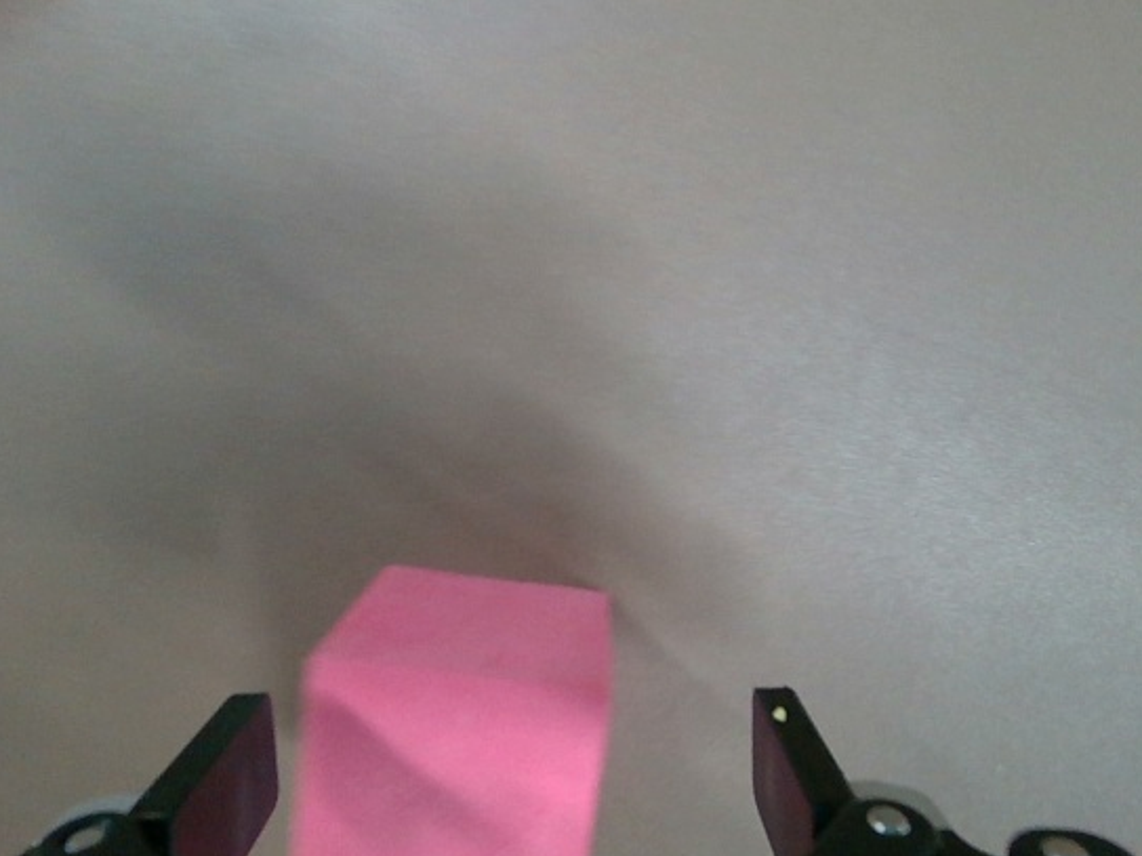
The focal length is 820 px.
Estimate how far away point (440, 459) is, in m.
0.208
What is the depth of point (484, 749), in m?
0.147
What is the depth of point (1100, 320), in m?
0.196
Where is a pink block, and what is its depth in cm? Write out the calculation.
Location: (459, 690)
Edge pixels: (304, 733), (602, 758)
Size in pixels = sqrt((602 - 304)**2 + (758 - 733)**2) = 299 px
Physical size ~ 5.5 cm
Distance = focal length * physical size / size in pixels = 820 * 5.5 / 299 = 15.1 cm
